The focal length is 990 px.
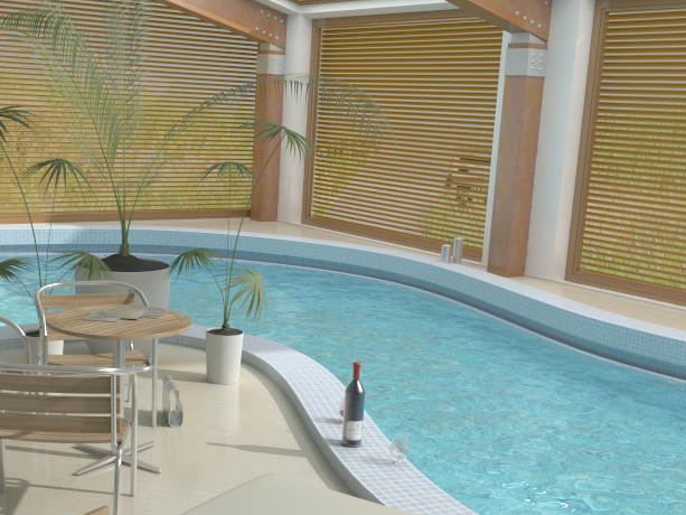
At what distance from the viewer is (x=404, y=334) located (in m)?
9.24

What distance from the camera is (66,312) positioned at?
15.7ft

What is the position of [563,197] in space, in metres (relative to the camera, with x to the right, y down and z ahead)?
(2.38, -0.64, 11.03)

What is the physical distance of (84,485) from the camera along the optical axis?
449cm

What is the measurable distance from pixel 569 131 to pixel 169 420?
684 centimetres

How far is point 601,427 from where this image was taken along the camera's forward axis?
22.3 ft

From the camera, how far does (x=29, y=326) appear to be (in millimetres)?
7163

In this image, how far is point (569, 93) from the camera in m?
10.8

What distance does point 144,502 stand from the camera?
4351 mm

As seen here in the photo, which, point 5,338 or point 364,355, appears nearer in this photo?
point 5,338

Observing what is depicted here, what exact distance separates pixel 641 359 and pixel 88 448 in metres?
5.27

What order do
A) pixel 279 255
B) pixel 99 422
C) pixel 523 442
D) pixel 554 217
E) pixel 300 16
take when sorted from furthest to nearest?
pixel 300 16 > pixel 279 255 > pixel 554 217 > pixel 523 442 > pixel 99 422

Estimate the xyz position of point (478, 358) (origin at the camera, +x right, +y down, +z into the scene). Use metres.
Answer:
(1.14, 0.86, 8.49)

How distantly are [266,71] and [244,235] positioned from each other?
3.12 meters

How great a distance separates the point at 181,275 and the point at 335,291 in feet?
6.07

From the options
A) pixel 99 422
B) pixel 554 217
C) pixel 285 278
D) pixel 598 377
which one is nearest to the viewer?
pixel 99 422

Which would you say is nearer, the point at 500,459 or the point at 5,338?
the point at 500,459

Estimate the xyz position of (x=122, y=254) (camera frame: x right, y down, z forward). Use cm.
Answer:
(-150, -2, 670)

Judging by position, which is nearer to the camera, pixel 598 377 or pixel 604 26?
pixel 598 377

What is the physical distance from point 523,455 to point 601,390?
186cm

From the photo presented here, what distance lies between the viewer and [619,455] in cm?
626

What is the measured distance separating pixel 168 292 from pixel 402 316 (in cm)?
377

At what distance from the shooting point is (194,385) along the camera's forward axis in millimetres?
6216
